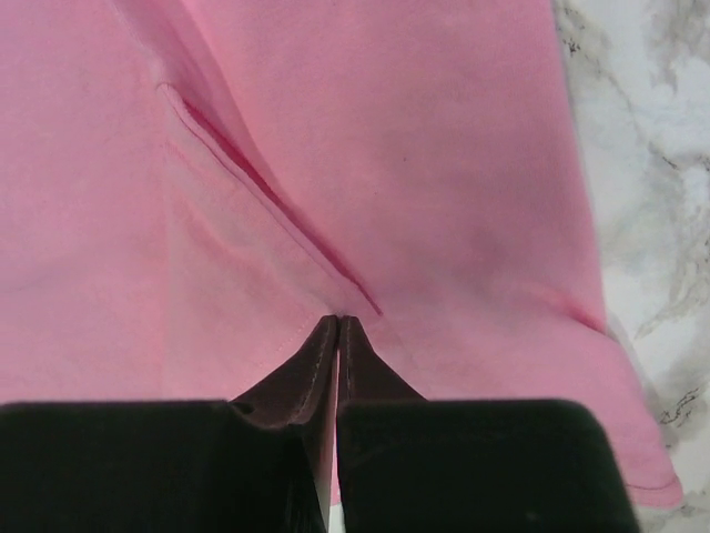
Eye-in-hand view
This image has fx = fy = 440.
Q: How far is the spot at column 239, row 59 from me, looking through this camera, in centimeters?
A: It's 12.9 cm away.
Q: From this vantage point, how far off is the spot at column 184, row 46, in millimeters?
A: I'd estimate 130 mm.
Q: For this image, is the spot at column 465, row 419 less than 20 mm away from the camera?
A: No
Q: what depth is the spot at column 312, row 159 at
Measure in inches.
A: It's roughly 5.5 in from the lens.
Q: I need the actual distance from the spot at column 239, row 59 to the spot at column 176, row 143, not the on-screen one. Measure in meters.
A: Around 0.033 m, point to point.
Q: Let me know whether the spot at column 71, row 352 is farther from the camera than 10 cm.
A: Yes
